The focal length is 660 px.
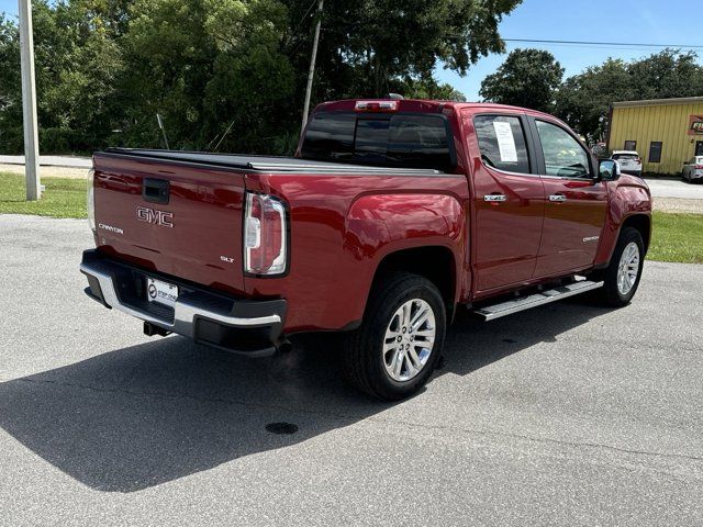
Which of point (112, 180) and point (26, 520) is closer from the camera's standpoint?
point (26, 520)

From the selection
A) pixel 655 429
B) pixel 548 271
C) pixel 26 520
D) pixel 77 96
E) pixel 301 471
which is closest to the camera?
pixel 26 520

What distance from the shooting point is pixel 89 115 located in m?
42.8

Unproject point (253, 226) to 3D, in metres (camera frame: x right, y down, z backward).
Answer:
(-0.49, -0.18, -3.33)

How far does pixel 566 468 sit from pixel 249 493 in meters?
1.62

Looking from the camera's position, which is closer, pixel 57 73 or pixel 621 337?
pixel 621 337

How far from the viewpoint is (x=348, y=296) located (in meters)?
3.73

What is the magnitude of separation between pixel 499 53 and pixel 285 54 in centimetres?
1010

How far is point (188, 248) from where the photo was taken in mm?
3680

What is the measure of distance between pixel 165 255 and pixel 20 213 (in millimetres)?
9867

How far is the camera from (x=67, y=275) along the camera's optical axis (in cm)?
732

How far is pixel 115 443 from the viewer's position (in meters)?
3.51

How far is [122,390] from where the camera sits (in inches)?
167

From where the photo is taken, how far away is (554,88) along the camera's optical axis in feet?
238

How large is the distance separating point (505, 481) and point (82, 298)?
460cm

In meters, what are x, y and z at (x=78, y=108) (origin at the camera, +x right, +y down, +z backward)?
(-17.58, -10.01, -42.69)

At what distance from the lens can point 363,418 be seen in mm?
3982

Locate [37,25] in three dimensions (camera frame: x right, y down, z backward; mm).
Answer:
(-20667, -15672, -43688)

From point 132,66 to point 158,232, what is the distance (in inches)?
1457

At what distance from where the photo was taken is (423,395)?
4.39 m

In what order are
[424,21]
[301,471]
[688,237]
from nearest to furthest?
[301,471]
[688,237]
[424,21]

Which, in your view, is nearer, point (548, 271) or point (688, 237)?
point (548, 271)

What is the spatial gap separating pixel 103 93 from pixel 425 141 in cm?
4297
